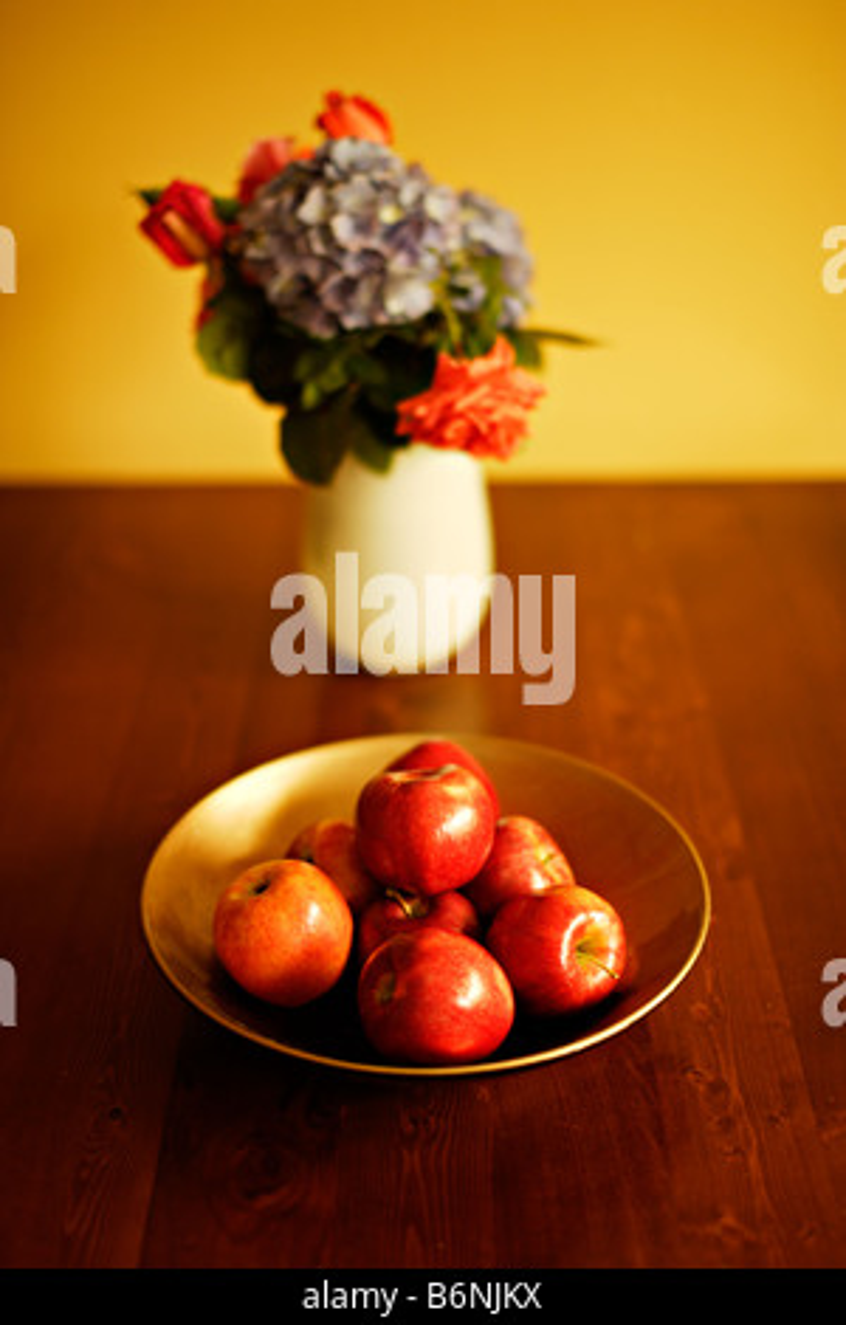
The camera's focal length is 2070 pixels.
Let's figure out how wide the pile of apples is.
a) 0.20 meters
b) 0.31 meters
Answer: a)
Looking at the apple at (435,999), how wide is it?
a) 0.04 meters
b) 0.02 meters
c) 0.07 meters
Answer: c)
Measure the width of the flower bouquet from the image.
a) 1.83 meters
b) 0.26 meters
c) 0.50 meters
d) 0.96 meters
Answer: b)
Give your best guess for how wide the white ceramic vase is.
a) 0.09 meters
b) 0.13 meters
c) 0.18 meters
d) 0.26 meters
Answer: b)
